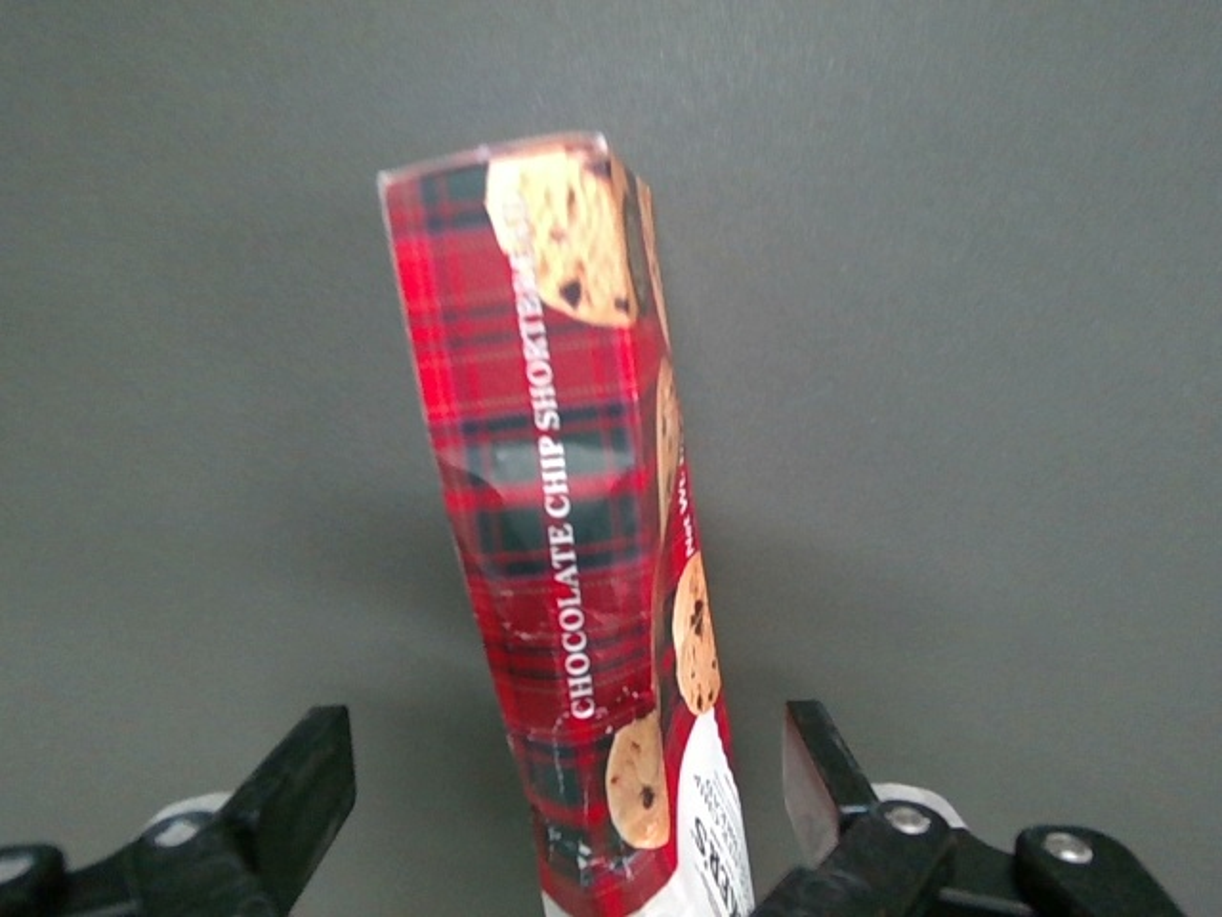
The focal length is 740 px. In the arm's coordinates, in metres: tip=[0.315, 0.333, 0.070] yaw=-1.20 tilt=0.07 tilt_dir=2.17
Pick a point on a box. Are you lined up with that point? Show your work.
Box: at (573, 497)
Where the gripper would land: (561, 705)
Offset right in the image ≈ 0.007 m
Offset up in the image ≈ 0.055 m
Image right, in the arm's axes = (cos(yaw), sin(yaw)) = (cos(-1.20), sin(-1.20)) = (0.362, -0.932)
Image up, in the arm's axes = (-sin(yaw), cos(yaw)) = (0.932, 0.362)
Move = offset right * image right + offset up * image up = 0.007 * (0.362, -0.932) + 0.055 * (0.932, 0.362) = (0.054, 0.013) m
Goal = tip + move = (0.315, 0.333) + (0.054, 0.013) = (0.369, 0.346) m
Distance to move = sqrt(0.054^2 + 0.013^2) = 0.056 m
Lined up (within 0.02 m)? 0.056 >= 0.02, so no
